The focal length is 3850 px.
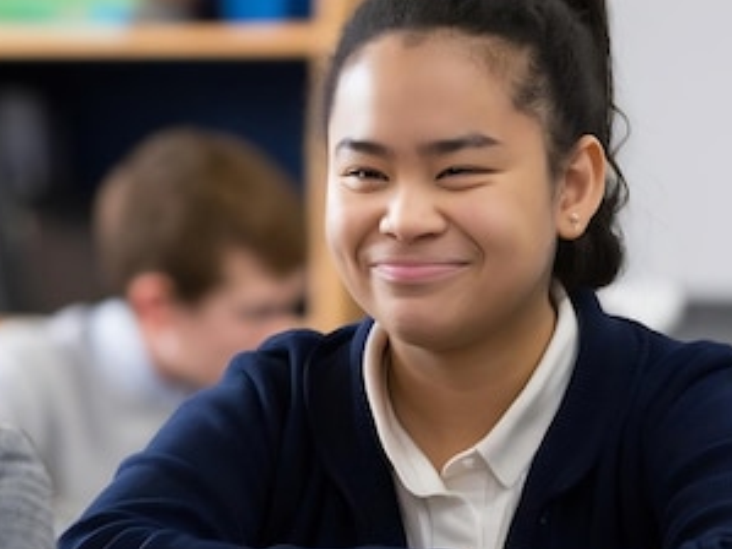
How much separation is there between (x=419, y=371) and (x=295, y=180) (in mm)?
4154

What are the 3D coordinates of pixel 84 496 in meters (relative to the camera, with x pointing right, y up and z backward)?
(-0.45, -0.36, -6.21)

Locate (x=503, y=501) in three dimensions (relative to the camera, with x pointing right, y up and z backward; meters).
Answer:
(0.11, -0.19, -3.19)

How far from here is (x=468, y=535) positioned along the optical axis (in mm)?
3190

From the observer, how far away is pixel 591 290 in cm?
347

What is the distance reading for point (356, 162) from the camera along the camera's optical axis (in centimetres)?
319

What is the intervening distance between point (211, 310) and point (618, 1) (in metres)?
1.03

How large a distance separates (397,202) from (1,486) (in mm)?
721

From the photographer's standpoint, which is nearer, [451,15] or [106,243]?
[451,15]

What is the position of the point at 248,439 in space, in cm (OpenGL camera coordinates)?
(-10, -14, -330)

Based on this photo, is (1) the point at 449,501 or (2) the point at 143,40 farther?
(2) the point at 143,40

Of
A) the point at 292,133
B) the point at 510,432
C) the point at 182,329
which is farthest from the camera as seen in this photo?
the point at 292,133

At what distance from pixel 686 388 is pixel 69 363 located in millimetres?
3228

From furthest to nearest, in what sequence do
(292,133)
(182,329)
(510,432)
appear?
(292,133) → (182,329) → (510,432)

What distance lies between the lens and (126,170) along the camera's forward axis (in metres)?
6.35

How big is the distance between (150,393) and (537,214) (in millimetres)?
3120

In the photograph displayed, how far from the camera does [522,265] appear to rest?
317 cm

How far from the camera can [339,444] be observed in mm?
3286

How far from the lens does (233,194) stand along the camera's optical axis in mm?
6162

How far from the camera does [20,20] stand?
6.97 metres

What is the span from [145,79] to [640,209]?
52.1 inches

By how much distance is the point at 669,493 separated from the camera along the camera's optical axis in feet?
9.97
